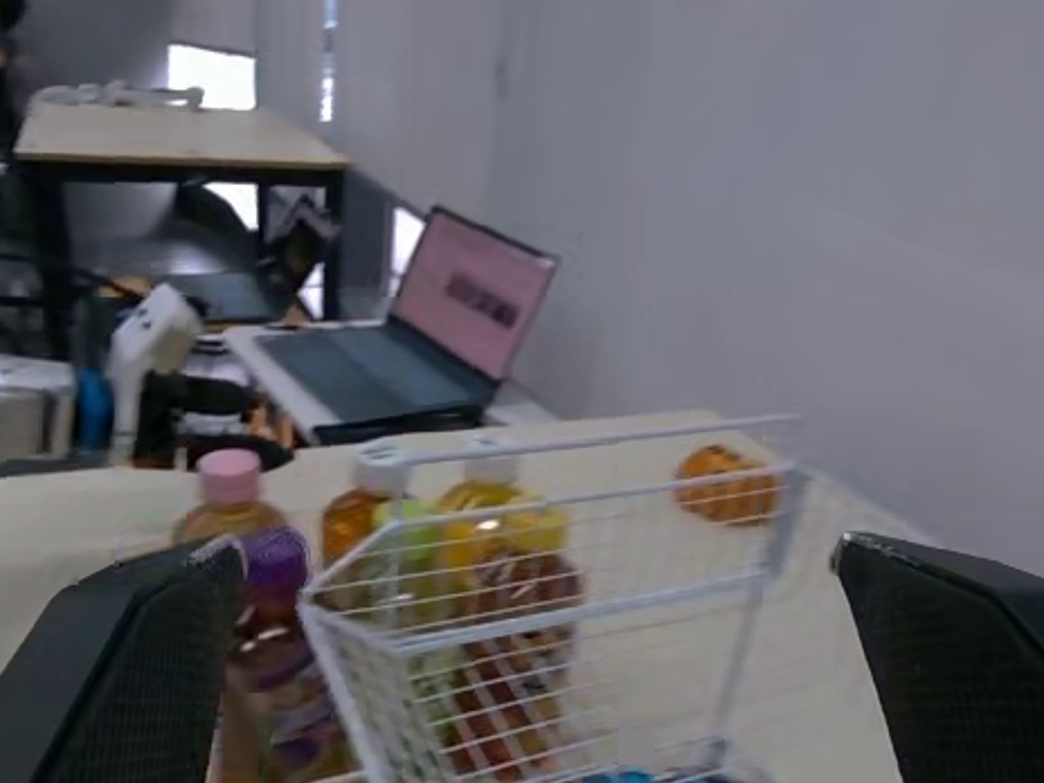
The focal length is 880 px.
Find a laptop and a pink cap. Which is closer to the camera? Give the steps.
Laptop: pixel (471, 291), depth ≈ 129.3 cm
Pink cap: pixel (228, 471), depth ≈ 41.5 cm
Compare the depths: 41.5 < 129.3
Answer: pink cap
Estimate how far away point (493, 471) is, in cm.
46.6
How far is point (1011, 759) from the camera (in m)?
0.072
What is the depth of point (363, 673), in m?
0.296
